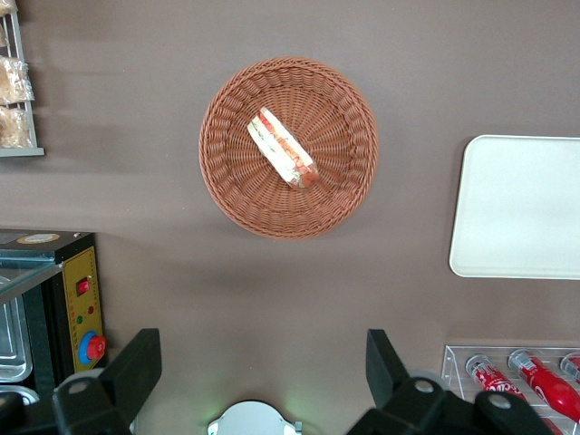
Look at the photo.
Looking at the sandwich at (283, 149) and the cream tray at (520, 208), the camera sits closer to the sandwich.
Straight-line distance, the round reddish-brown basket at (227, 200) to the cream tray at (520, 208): 53.6cm.
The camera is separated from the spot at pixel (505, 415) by 9.0cm.
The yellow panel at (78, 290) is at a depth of 60.7cm.
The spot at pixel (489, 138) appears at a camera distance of 61.7cm.
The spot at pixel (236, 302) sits 69.3cm from the camera.
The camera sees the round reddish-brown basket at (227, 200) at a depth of 60.4cm.
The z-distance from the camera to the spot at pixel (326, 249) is 66.8cm.
